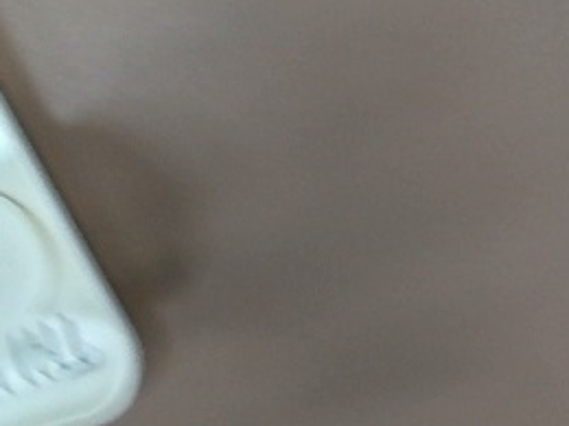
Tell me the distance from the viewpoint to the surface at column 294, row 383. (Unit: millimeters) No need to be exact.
335 millimeters.
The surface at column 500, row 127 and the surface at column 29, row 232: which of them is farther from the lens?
The surface at column 29, row 232.
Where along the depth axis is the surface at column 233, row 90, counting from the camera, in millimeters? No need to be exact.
302 millimeters.
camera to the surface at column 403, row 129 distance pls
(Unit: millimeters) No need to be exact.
290 millimeters.
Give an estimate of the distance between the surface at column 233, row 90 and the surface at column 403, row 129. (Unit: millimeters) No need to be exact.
61 millimeters.
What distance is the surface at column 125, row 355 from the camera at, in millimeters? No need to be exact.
344 millimeters.
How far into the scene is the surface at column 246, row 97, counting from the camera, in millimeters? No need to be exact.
301 millimeters.
